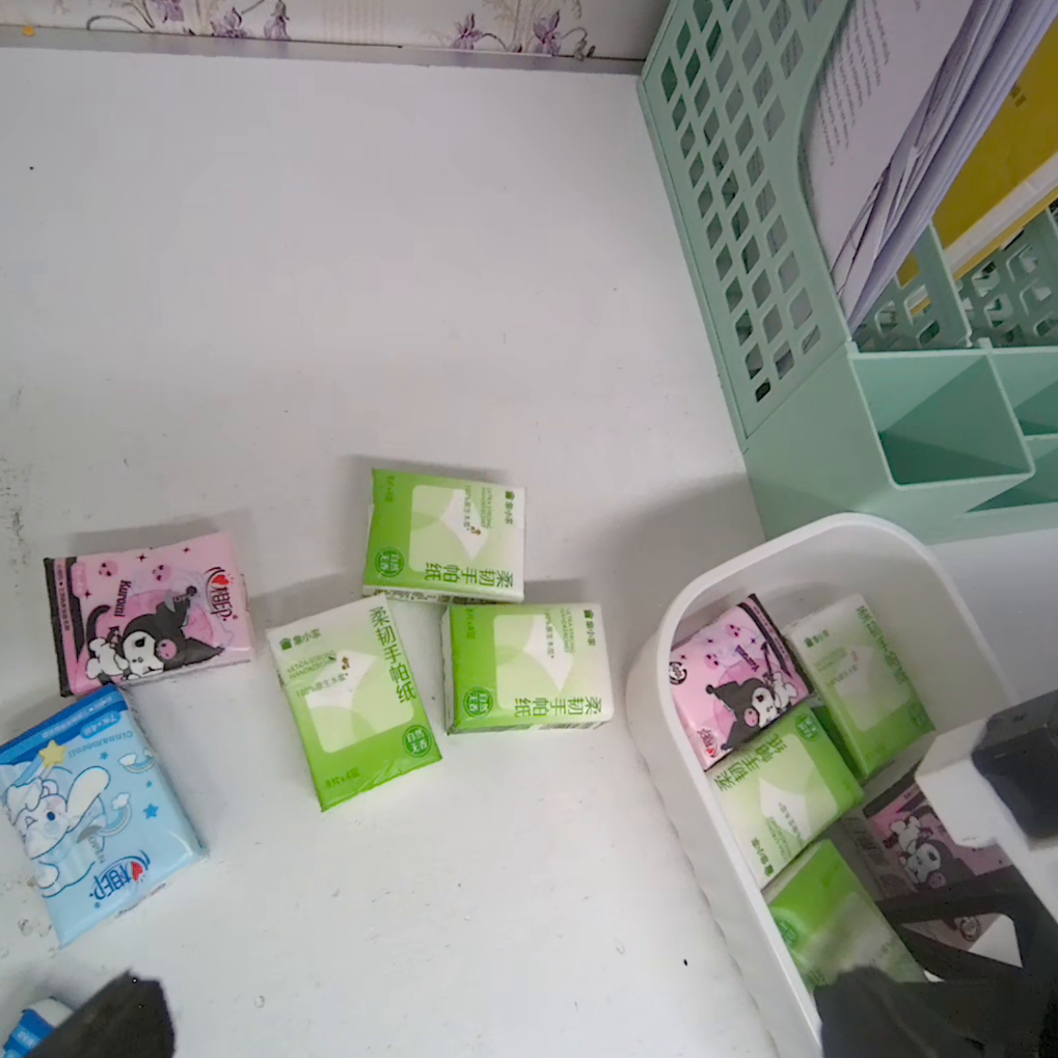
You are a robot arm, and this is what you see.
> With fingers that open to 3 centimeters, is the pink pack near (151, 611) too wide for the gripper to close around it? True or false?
true
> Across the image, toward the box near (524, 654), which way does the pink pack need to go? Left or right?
right
